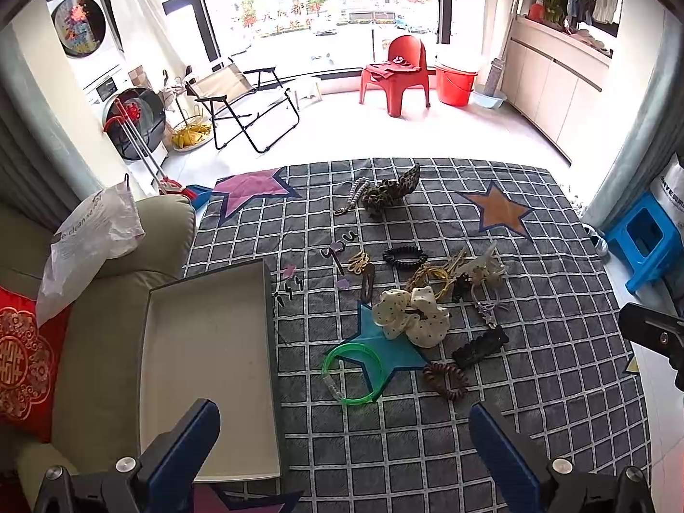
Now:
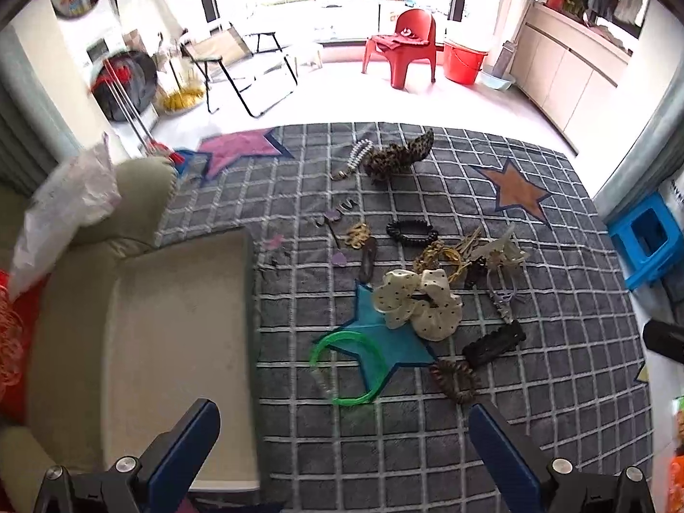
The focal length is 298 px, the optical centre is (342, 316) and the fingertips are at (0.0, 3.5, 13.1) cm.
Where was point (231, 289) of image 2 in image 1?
[252, 313]
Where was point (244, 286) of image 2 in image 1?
[265, 310]
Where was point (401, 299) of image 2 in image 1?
[395, 313]
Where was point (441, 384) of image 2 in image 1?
[433, 384]
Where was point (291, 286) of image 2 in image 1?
[304, 308]
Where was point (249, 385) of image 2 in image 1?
[271, 392]
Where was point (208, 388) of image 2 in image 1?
[233, 395]
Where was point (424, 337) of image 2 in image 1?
[418, 345]
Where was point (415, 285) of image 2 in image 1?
[406, 301]
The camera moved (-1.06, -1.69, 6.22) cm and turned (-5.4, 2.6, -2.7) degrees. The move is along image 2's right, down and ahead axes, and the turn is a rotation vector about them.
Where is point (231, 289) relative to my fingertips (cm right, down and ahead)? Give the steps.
Same point in image 1: (252, 313)
Lens distortion: small
Without the rotation = (252, 313) rotated by (5.4, -2.6, 2.7) degrees = (237, 280)
Shift in y = 280 − 289 = -9 px, too small to triangulate
Depth ≈ 34.0 cm
Right of the camera ≈ -13.4 cm
Down from the camera ≈ -3.2 cm
From the fingertips = (right, down, depth) − fingertips = (-13.4, -3.2, 34.0) − (0.0, 3.5, 13.1) = (-13.4, -6.7, 20.9) cm
Between the fingers? no
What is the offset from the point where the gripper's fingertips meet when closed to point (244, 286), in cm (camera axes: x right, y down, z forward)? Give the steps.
Same point in image 1: (265, 310)
Lens distortion: too large to triangulate
Depth ≈ 30.7 cm
Right of the camera ≈ -10.5 cm
Down from the camera ≈ -3.2 cm
From the fingertips = (right, down, depth) − fingertips = (-10.5, -3.2, 30.7) − (0.0, 3.5, 13.1) = (-10.5, -6.7, 17.6) cm
Between the fingers? no
